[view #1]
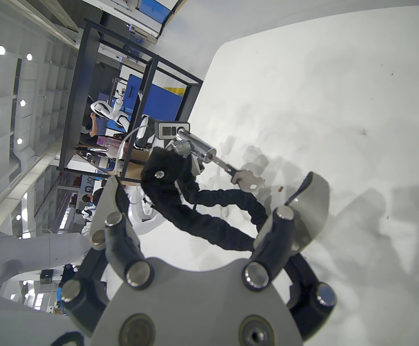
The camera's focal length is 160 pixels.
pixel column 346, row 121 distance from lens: 0.21 metres.
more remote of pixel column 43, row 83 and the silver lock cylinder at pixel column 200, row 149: Pixel column 43, row 83.
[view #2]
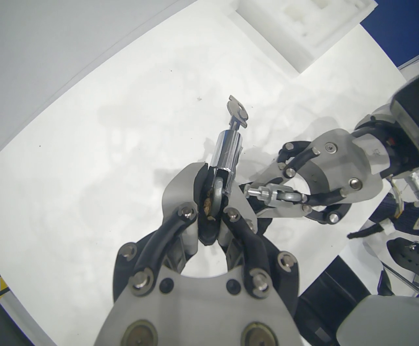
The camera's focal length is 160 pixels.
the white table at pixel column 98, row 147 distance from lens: 0.29 metres.
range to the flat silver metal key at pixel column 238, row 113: 0.14 metres.
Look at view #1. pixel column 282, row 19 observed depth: 1.26 metres.
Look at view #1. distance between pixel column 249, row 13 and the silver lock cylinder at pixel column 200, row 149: 2.38 metres.
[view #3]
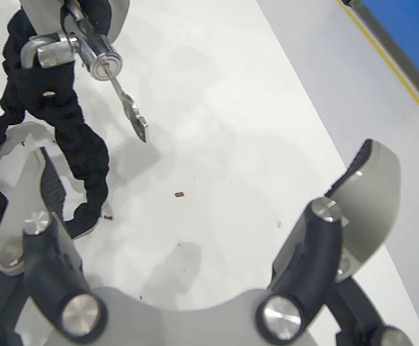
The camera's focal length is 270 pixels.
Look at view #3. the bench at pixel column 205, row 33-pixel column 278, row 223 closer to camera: Pixel column 278, row 223.
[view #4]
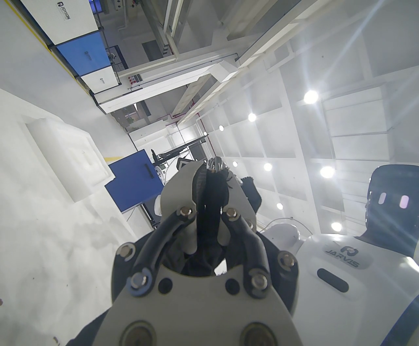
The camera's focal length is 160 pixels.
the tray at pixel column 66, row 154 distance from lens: 0.35 metres.
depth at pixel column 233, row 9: 3.62 metres.
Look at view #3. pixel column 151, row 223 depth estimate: 0.28 metres.
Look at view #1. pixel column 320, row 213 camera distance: 0.07 metres.
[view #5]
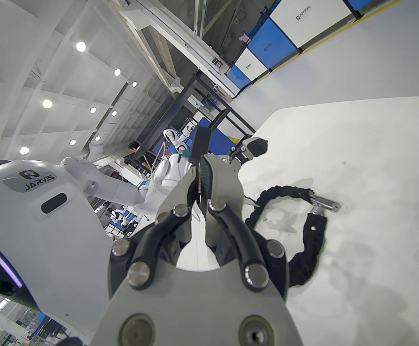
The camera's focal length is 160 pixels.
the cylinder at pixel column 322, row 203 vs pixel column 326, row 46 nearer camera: The cylinder at pixel column 322, row 203.
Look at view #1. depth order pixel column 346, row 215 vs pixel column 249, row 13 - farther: Pixel column 249, row 13.
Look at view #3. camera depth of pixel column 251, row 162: 0.37 metres.
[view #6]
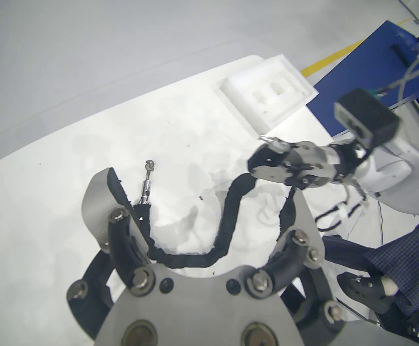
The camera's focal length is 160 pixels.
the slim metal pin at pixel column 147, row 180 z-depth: 0.35 metres.
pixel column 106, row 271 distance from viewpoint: 0.08 metres.
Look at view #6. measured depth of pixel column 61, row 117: 1.02 metres.
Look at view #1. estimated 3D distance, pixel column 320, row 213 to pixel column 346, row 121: 0.22 metres.
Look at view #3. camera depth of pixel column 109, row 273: 0.24 metres.
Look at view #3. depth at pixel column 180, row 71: 0.38 metres.
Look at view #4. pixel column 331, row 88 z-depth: 3.09 metres.
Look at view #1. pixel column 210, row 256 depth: 0.37 metres.
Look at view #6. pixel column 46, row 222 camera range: 0.28 metres.
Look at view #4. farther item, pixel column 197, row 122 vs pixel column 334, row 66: Pixel column 197, row 122.
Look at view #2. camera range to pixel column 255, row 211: 0.16 metres.
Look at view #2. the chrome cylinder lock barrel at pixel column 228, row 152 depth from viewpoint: 0.11 metres.
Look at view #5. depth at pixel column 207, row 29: 5.62 metres.
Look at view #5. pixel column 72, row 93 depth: 3.90 metres.
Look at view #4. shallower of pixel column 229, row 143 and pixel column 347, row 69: Pixel column 347, row 69.
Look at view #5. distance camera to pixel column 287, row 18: 3.25 metres.
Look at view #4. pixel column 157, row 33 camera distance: 4.70 metres.
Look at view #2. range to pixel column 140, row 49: 0.31 metres.
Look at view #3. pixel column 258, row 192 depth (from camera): 0.36 metres.
